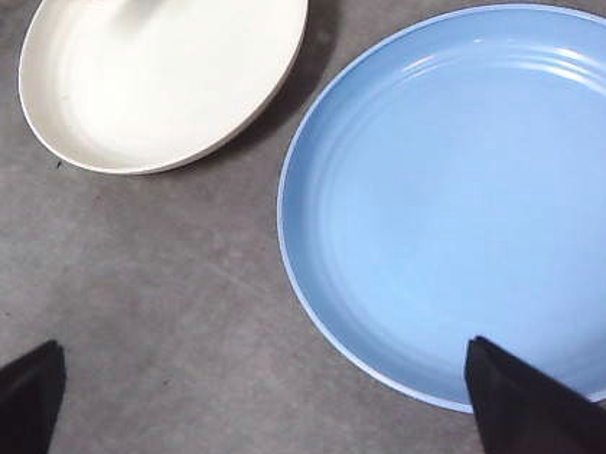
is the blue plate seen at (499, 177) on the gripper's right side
Yes.
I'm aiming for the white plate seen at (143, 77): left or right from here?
The side of the gripper that the white plate seen at (143, 77) is on is the left.
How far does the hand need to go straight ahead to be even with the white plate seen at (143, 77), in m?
The white plate seen at (143, 77) lies ahead of the gripper tips, along the gripper axis, by 0.323 metres.
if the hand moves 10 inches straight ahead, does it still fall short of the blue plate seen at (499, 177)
No.
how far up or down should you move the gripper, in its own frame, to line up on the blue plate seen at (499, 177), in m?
The gripper's vertical error to the blue plate seen at (499, 177), expressed in its own frame, is 0.032 metres down.
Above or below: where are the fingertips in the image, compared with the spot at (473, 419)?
In the image, the fingertips are above the spot at (473, 419).
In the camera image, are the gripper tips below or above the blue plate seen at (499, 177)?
In the camera image, the gripper tips are below the blue plate seen at (499, 177).
